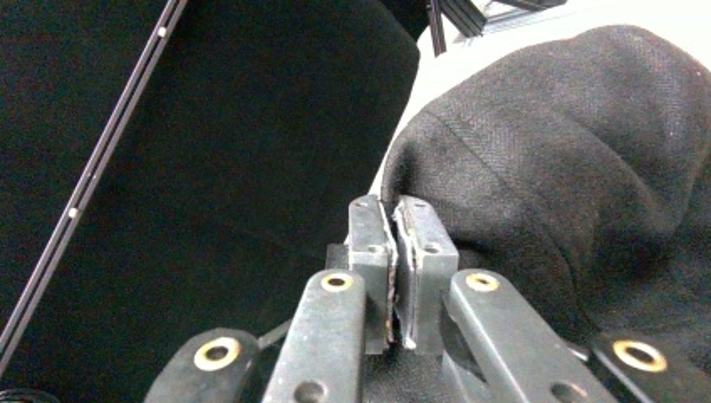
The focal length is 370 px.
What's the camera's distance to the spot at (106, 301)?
Somewhere near 105.2 centimeters.
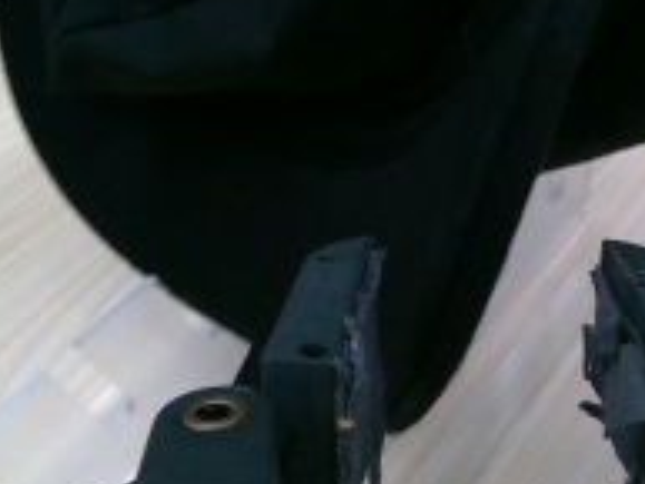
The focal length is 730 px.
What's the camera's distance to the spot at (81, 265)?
Somewhere near 32.5 centimeters.
